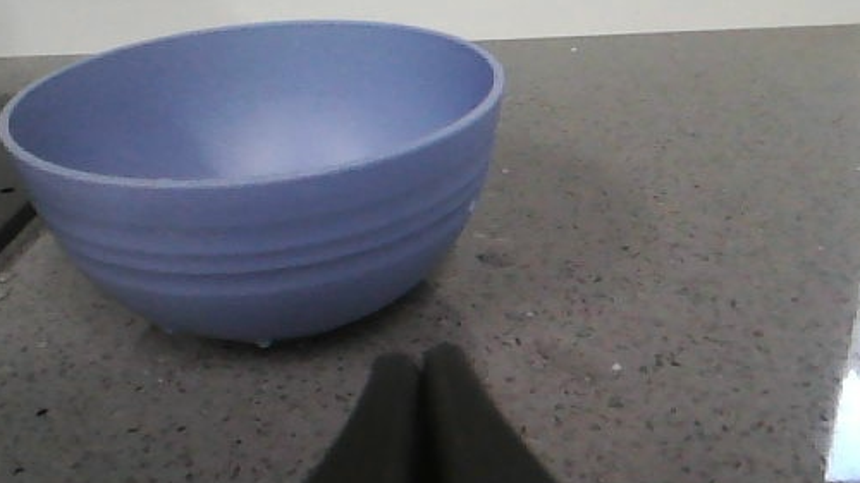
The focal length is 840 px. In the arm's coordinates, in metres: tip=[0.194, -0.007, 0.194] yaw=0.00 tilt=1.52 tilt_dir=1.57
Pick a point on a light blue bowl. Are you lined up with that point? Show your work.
Light blue bowl: pixel (253, 183)
Where the gripper would land if lowered vertically: below the picture
Gap right in the picture ≈ -0.039 m
Gap up in the picture ≈ 0.081 m
Picture right, in the arm's axes = (cos(yaw), sin(yaw)) = (cos(0.00), sin(0.00)) = (1.000, 0.000)
Picture up, in the arm's axes = (-sin(yaw), cos(yaw)) = (0.000, 1.000)
Move = gap right * picture right + gap up * picture up = -0.039 * (1.000, 0.000) + 0.081 * (0.000, 1.000) = (-0.039, 0.081) m
Target = tip + move = (0.194, -0.007) + (-0.039, 0.081) = (0.155, 0.074) m
Length of the move = sqrt((-0.039)^2 + 0.081^2) = 0.090 m
Lined up (within 0.02 m)? 0.090 >= 0.02, so no
